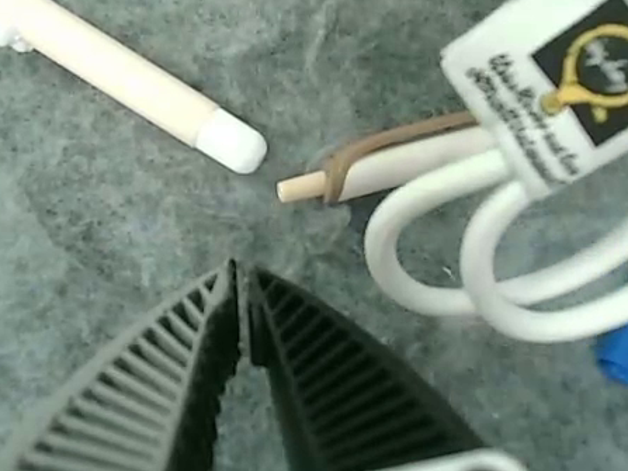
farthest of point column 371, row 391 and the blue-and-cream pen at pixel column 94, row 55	The blue-and-cream pen at pixel column 94, row 55.
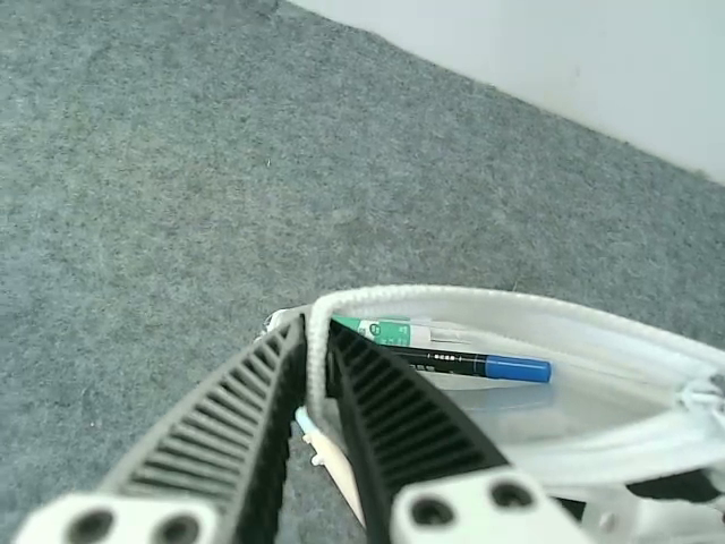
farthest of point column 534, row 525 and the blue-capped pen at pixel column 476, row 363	The blue-capped pen at pixel column 476, row 363.
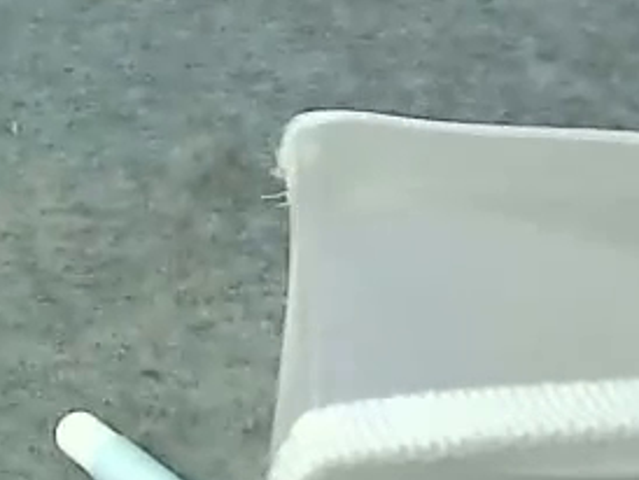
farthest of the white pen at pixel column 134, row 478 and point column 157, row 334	Point column 157, row 334.
